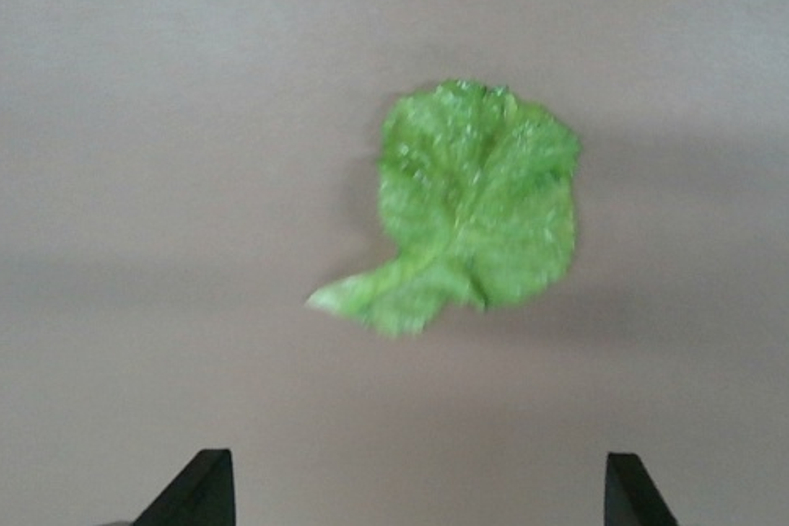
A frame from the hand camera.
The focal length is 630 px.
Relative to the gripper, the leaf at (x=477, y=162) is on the right.
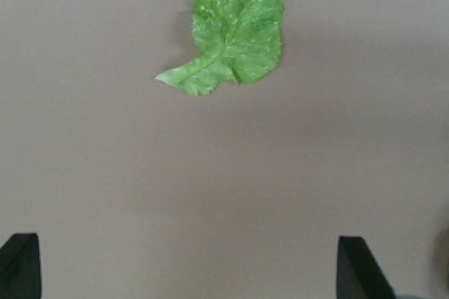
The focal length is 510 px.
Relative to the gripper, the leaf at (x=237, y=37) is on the right.
